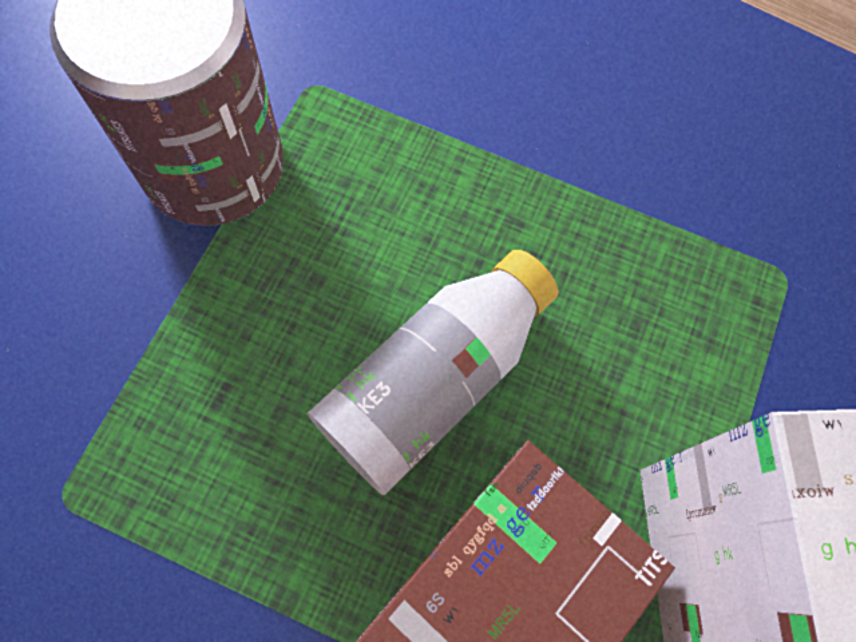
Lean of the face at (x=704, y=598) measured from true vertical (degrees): 0 deg
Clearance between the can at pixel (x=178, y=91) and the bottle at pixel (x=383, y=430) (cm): 10 cm
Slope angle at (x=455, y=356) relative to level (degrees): 14 deg
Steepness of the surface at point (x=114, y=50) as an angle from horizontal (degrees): 0 deg
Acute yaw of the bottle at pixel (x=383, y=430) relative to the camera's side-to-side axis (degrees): 45 deg
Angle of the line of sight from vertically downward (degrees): 20 deg
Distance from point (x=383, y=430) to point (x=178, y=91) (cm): 15 cm
